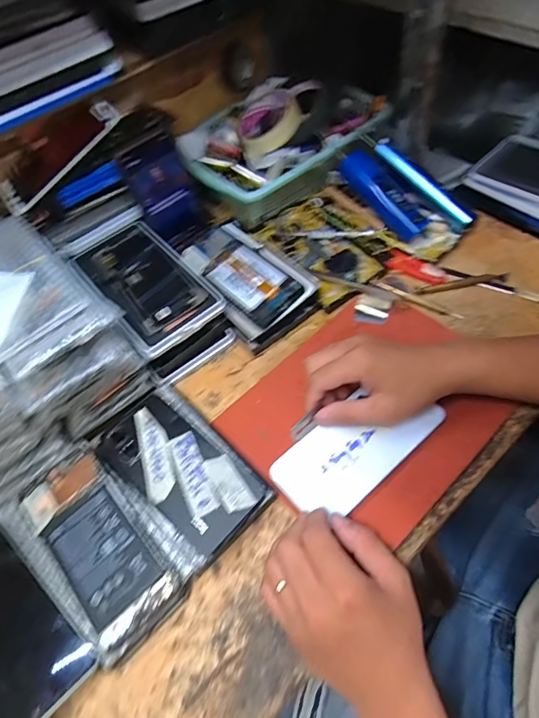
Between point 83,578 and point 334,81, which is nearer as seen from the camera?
point 83,578

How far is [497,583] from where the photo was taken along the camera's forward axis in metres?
0.48

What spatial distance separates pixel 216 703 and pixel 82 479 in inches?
8.09

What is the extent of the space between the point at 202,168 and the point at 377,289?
27.0cm

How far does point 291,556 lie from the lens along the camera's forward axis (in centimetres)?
31.9

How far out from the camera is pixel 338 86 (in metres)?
0.60

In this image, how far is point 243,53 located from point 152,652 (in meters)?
0.65

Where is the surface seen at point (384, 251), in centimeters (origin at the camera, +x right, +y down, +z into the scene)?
(13.9, -13.0, 53.0)

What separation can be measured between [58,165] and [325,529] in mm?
488

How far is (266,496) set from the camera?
0.38m

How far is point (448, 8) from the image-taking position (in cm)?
40.3

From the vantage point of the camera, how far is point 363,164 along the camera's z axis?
51.9 centimetres

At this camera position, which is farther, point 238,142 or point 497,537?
point 238,142

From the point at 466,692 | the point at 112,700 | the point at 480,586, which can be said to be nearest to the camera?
the point at 112,700

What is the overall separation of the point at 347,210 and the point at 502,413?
1.026 feet

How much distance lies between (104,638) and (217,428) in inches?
7.46

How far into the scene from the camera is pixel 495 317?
46.4 centimetres

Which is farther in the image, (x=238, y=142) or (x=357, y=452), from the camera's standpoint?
(x=238, y=142)

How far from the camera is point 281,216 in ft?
1.89

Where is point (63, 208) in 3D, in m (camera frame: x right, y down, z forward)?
(-0.227, -0.165, 0.485)

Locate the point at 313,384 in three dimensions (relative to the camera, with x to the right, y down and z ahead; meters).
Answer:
(0.040, 0.023, 0.400)

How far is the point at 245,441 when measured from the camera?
426 millimetres

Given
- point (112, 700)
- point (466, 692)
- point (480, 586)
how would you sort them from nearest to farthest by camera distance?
point (112, 700) < point (466, 692) < point (480, 586)
